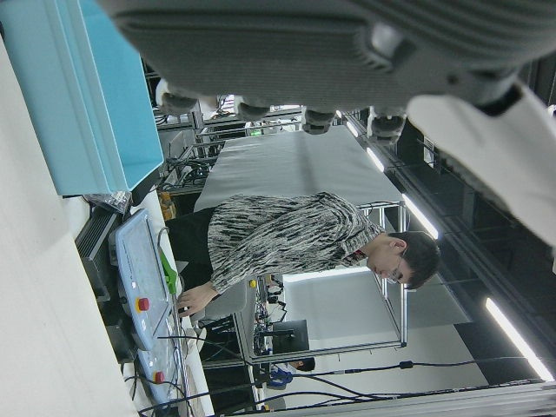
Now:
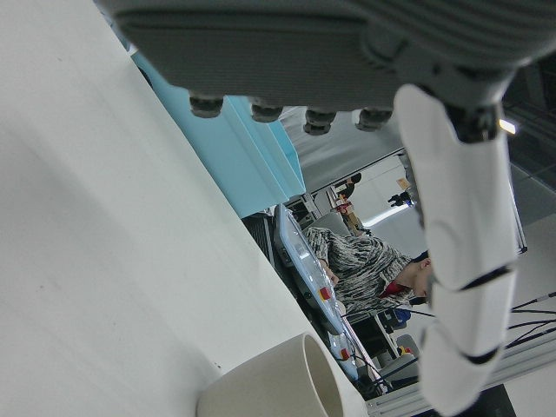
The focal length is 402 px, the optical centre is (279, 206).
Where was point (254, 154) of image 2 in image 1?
[86, 136]
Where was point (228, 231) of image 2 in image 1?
[24, 196]
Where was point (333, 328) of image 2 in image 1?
[140, 342]
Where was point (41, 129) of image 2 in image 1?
out of view
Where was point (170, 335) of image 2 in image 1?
out of view
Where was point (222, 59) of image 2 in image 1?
on the gripper
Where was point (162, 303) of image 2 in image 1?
out of view
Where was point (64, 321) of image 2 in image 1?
out of view
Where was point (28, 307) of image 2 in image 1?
out of view
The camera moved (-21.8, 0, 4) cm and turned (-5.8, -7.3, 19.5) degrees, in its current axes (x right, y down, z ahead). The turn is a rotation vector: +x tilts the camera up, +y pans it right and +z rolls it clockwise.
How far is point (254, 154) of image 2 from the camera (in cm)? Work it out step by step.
In image 1: (86, 136)
Lens distortion: small
With the camera's turn undone = (86, 136) rotated by (5.8, 7.3, -19.5) degrees = (124, 157)
Disparity in x = 124 - 254 = -130 px
Pixels from centre = 124 - 279 = -155 px
Depth = (focal length · move right - pixels from centre · move ahead) / disparity = (402 · (-21.8) - (-155) · 4) / (-130) = (-8763.6 - (-620)) / (-130) = -8143.6 / (-130) = 62.6 cm
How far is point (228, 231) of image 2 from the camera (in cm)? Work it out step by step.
In image 1: (24, 196)
Lens distortion: small
With the camera's turn undone = (24, 196) rotated by (5.8, 7.3, -19.5) degrees = (94, 230)
Disparity in x = 94 - 228 = -134 px
Pixels from centre = 94 - 279 = -185 px
Depth = (focal length · move right - pixels from centre · move ahead) / disparity = (402 · (-21.8) - (-185) · 4) / (-134) = (-8763.6 - (-740)) / (-134) = -8023.6 / (-134) = 59.9 cm
